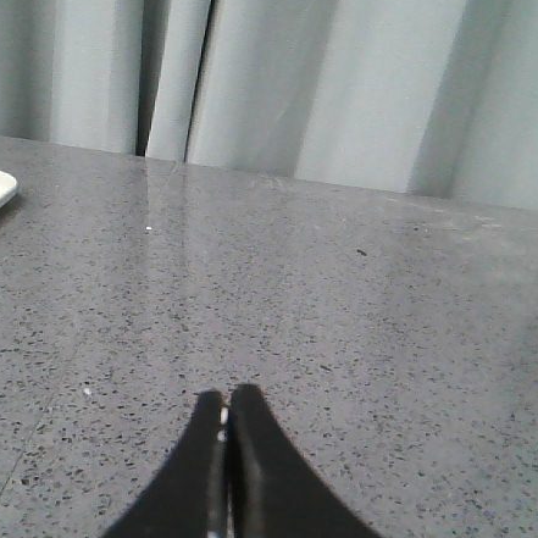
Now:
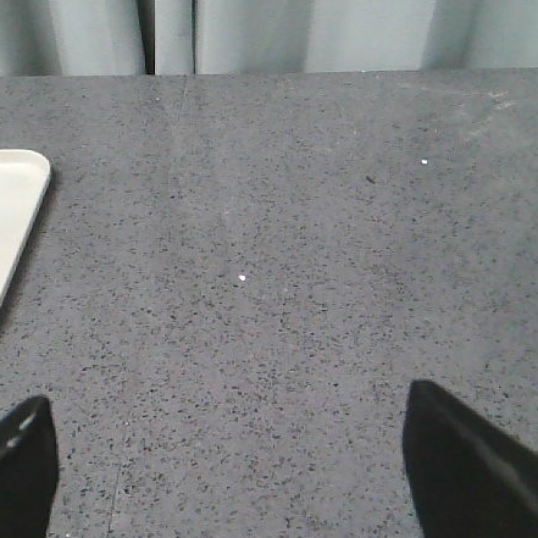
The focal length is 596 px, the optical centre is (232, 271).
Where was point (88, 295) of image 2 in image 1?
[28, 290]
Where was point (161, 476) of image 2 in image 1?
[80, 471]
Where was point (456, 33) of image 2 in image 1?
[442, 167]
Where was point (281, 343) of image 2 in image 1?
[259, 361]
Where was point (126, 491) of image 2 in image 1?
[24, 481]
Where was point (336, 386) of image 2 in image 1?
[327, 409]
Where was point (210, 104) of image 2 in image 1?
[197, 181]
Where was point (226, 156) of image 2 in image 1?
[209, 215]
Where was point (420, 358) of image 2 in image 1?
[430, 398]
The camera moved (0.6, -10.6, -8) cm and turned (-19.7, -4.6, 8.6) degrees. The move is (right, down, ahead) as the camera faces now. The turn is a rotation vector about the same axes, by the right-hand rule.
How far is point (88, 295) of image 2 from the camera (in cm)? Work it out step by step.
Match in image 1: (28, 290)
Lens distortion: small
With the camera's turn undone = (28, 290) rotated by (19.7, 4.6, -8.6) degrees = (63, 110)
Disparity in y = 110 - 295 = -185 px
Pixels from centre = 110 - 271 = -161 px
Depth = (focal length * move down - pixels from centre * move ahead) / disparity = (596 * (-10.6) - (-161) * (-8)) / (-185) = (-6317.6 - 1288) / (-185) = -7605.6 / (-185) = 41.1 cm
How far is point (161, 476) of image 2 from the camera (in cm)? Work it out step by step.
Match in image 1: (80, 471)
Lens distortion: small
With the camera's turn undone = (80, 471) rotated by (19.7, 4.6, -8.6) degrees = (152, 274)
Disparity in y = 274 - 476 = -202 px
Pixels from centre = 274 - 271 = 3 px
Depth = (focal length * move down - pixels from centre * move ahead) / disparity = (596 * (-10.6) - 3 * (-8)) / (-202) = (-6317.6 - (-24)) / (-202) = -6293.6 / (-202) = 31.2 cm
